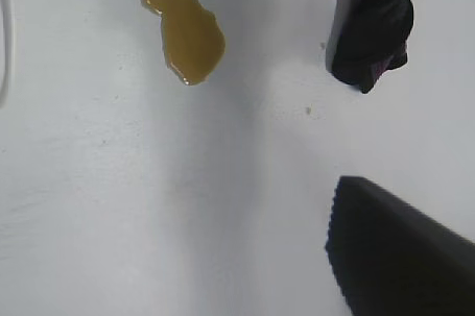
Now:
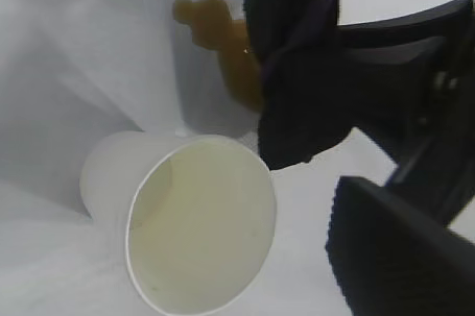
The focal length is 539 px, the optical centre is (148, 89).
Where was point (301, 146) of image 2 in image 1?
moved
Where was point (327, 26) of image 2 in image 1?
moved
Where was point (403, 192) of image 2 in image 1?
moved
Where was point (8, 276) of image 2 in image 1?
out of view
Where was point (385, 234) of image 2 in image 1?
on the gripper
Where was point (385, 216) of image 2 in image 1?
on the gripper
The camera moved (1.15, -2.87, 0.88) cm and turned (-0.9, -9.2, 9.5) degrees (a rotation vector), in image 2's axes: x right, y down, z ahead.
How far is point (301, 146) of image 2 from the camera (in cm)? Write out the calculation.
Match in image 1: it moved, so can't triangulate
Estimated depth: about 23.5 cm
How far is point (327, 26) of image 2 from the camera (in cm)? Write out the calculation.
Match in image 1: it moved, so can't triangulate
Estimated depth: about 21.1 cm
